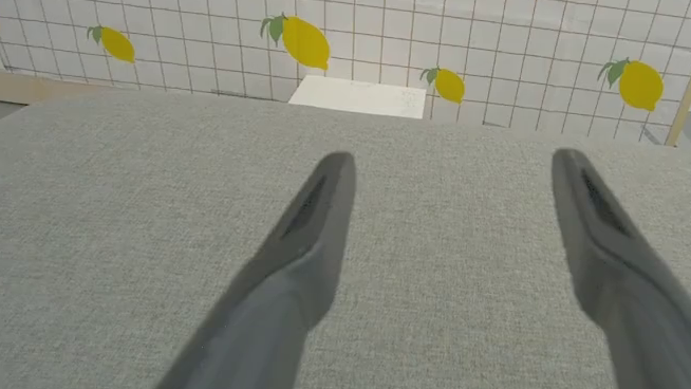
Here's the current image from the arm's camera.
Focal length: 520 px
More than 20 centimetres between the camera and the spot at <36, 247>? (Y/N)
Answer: Y
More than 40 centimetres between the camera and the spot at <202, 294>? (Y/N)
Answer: N
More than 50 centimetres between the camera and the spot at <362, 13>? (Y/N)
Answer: Y
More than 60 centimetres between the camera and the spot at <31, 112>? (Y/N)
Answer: N
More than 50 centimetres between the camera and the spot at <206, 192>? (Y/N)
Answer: N
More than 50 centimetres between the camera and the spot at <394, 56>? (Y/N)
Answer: Y
